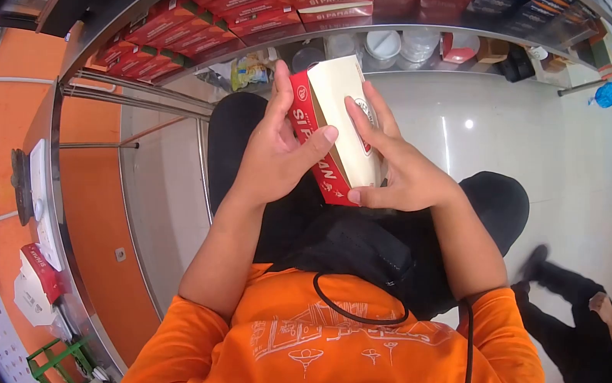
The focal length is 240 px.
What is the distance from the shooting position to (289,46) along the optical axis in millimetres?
836

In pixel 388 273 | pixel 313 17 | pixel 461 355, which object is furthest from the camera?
pixel 313 17

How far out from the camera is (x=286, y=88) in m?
0.234

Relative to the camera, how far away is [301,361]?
17.7 cm

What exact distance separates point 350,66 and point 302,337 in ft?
1.018

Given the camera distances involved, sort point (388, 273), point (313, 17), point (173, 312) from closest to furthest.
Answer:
point (173, 312), point (388, 273), point (313, 17)

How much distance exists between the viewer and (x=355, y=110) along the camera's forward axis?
0.248 meters

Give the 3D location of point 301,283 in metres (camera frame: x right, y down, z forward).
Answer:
(-0.007, 0.128, 0.316)

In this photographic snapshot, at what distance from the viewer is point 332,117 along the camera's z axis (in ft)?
0.789

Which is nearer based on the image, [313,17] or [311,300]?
[311,300]

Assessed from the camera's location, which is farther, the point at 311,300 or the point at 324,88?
the point at 311,300

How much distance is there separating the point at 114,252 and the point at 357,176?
5.443ft

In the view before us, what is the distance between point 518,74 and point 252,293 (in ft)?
4.227

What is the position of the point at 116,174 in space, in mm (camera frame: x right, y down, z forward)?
(-1177, -101, 1123)

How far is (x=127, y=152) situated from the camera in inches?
49.51

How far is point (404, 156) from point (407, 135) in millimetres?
863

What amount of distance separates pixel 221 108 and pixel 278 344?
0.474m

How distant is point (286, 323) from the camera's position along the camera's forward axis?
0.217m

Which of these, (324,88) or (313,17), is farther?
(313,17)

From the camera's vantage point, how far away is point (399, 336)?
206mm

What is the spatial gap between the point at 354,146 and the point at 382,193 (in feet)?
0.204

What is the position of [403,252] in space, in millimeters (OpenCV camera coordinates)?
(154, 98, 347)

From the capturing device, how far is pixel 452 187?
0.858 ft
